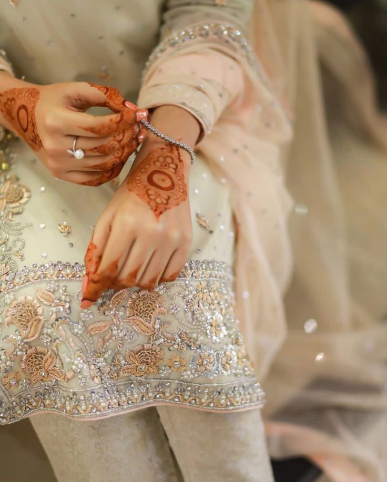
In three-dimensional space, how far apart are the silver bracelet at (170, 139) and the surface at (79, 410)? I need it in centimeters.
26.4 cm.
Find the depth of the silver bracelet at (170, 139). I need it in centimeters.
63.6 cm.
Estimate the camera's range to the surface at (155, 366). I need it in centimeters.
65.2 cm.
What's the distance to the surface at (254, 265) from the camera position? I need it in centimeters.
83.8 cm.
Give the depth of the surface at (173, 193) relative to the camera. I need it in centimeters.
61.7 cm.
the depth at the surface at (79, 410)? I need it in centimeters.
63.7 cm.
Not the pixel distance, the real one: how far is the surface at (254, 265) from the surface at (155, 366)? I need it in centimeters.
23.3 cm.
